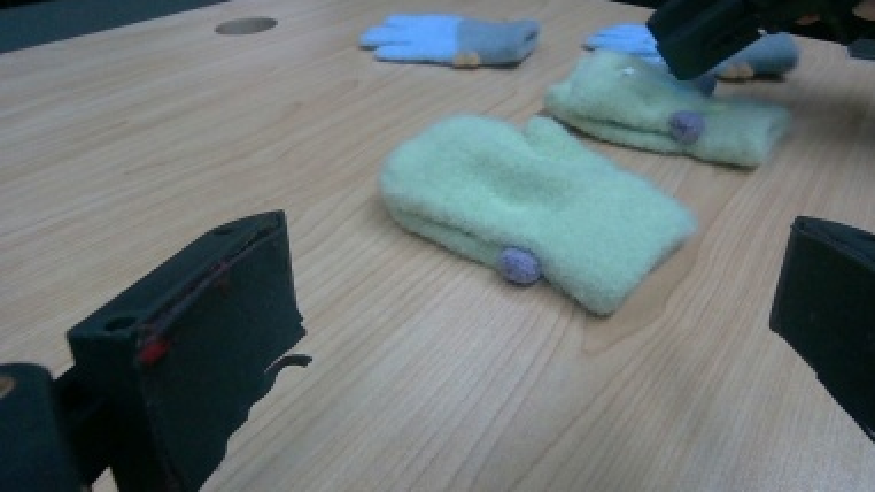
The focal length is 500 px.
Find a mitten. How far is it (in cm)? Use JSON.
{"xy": [506, 191], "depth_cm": 18.9}
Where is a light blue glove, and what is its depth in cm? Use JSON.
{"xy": [455, 40], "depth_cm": 35.4}
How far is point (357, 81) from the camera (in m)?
0.324
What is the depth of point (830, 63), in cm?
35.4
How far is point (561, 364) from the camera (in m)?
0.152
